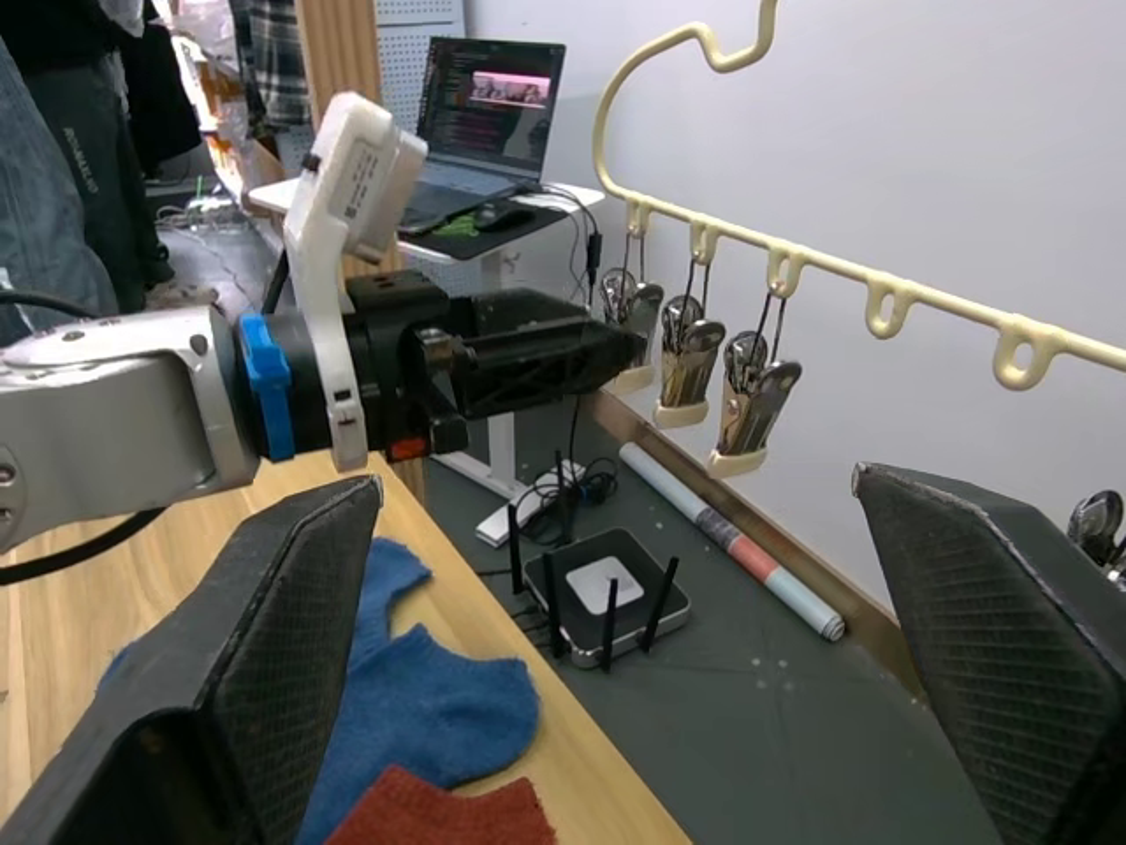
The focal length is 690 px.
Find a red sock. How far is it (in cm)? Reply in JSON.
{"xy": [400, 810], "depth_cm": 30.4}
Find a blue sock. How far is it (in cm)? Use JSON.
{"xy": [451, 717], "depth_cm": 34.2}
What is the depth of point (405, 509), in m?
0.461
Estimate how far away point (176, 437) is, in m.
0.209
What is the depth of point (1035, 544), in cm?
7.1
